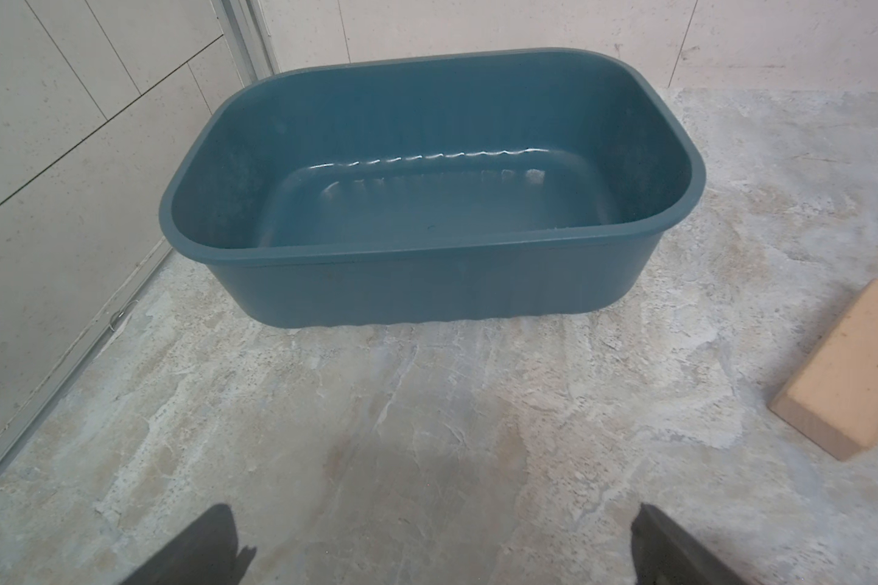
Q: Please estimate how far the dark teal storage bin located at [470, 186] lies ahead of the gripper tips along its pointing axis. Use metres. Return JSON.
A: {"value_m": 0.220}
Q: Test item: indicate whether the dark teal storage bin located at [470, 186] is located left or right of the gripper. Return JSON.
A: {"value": "right"}
